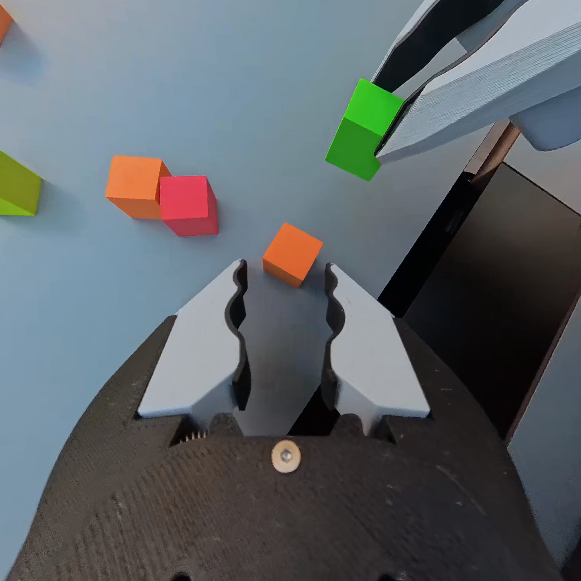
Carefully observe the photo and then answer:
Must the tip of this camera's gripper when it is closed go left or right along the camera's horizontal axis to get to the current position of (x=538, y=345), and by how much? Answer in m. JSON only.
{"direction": "right", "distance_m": 0.167}

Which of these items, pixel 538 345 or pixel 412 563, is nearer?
pixel 412 563

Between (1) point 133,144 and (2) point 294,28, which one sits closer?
(1) point 133,144

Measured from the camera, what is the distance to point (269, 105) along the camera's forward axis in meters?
0.18

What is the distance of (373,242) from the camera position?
0.17 metres

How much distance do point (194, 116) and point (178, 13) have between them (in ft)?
0.29

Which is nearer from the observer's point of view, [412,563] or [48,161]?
[412,563]

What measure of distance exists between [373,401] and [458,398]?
23 mm

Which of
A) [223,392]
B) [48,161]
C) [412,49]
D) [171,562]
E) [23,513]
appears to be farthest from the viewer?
[48,161]

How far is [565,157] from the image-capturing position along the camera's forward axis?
191 millimetres

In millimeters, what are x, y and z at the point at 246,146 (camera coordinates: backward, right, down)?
(-170, -31, -100)

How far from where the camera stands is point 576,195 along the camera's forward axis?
0.612 ft

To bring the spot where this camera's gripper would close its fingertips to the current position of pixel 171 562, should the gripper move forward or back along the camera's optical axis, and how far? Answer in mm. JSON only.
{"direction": "back", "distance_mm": 115}

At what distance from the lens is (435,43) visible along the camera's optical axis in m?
0.10

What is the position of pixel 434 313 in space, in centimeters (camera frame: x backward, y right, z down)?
(-16.2, 9.6, 1.5)

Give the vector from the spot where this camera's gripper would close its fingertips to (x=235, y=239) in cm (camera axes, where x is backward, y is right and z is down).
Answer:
(-0.6, -3.6, -1.9)

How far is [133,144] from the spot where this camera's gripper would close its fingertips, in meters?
0.13

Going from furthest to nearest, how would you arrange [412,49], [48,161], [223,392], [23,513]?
[48,161] > [23,513] > [412,49] > [223,392]

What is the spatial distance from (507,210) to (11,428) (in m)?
0.34

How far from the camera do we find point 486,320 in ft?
0.54

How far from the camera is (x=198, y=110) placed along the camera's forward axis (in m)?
0.17

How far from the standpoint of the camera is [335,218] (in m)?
0.17

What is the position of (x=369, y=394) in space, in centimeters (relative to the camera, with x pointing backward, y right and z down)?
(-6.6, 2.1, 2.8)

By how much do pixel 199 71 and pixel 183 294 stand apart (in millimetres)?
163

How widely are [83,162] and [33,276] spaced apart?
7.8 centimetres

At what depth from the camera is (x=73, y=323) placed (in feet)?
0.47

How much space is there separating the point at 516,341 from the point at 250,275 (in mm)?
182
